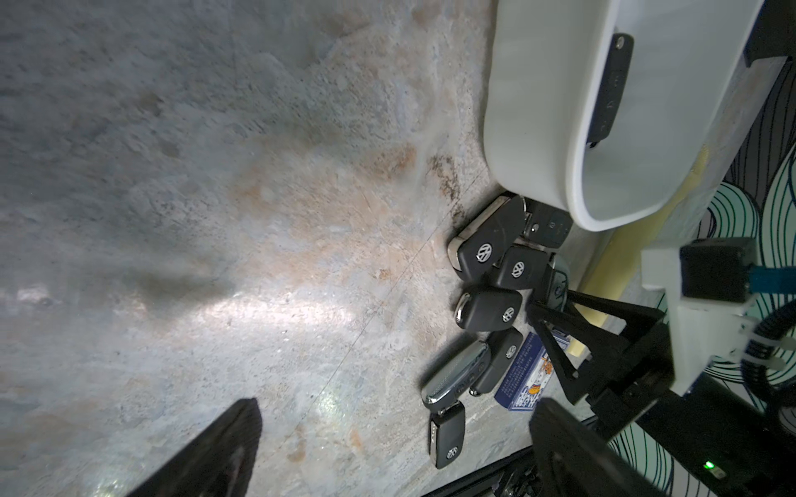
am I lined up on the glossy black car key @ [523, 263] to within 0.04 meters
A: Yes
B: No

B

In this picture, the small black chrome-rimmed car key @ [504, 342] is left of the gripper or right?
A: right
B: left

A

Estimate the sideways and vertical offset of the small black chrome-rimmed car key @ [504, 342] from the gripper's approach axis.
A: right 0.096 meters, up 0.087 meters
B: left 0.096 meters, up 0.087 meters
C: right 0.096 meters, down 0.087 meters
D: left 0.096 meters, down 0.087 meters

C

